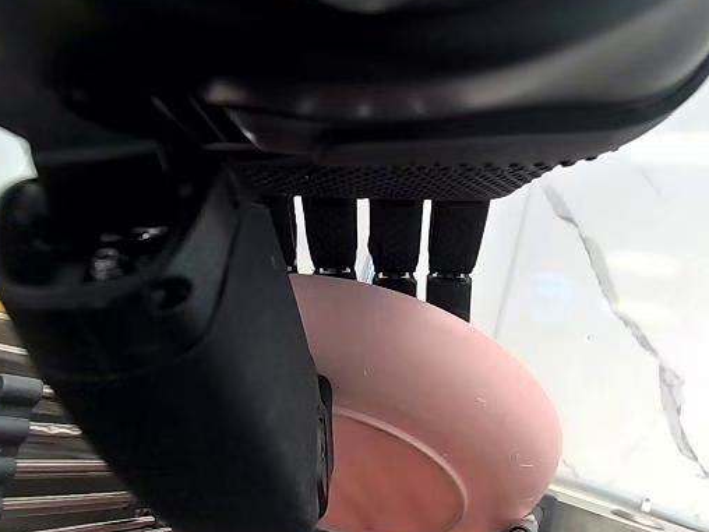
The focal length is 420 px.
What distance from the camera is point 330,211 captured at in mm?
116

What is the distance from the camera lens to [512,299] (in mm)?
474

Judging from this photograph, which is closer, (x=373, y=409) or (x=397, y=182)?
(x=397, y=182)

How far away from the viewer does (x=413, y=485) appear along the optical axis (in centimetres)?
11.1

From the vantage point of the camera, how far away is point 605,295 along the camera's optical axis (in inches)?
16.80

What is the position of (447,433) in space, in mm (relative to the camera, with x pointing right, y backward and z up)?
(24, -103, -43)

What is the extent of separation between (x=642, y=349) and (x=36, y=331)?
0.48 metres

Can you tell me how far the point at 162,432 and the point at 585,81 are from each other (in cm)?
6.4

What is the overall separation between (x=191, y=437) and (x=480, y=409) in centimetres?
7.2

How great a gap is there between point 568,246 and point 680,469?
0.787 ft

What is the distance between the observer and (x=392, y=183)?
70 mm

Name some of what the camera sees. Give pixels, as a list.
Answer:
- pink plate (429, 432)

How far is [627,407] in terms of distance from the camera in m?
0.38

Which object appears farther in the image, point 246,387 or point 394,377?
point 394,377

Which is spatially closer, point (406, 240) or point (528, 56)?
point (528, 56)

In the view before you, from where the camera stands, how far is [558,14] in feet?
0.14

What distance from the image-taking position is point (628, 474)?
14.21 inches

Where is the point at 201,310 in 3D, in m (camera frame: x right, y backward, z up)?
(-0.017, -0.047, -0.005)
